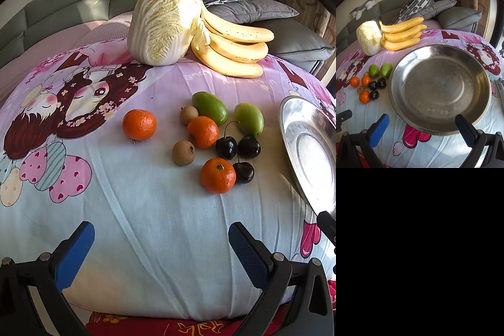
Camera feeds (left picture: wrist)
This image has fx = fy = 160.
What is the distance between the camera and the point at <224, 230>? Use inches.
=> 5.7in.
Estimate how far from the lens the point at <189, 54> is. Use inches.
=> 10.4in.
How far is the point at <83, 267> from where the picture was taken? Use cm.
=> 12.7cm.
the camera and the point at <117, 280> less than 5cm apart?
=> No.
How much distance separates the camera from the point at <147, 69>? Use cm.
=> 24.9cm.
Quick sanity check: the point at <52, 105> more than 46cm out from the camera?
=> No.
